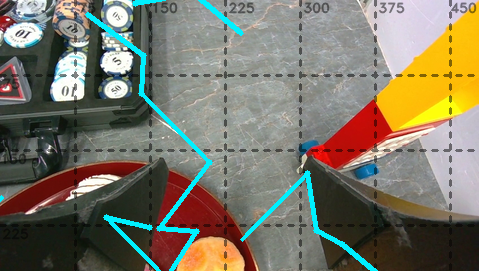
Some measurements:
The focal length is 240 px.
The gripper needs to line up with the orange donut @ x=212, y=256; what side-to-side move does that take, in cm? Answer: left: 2.3
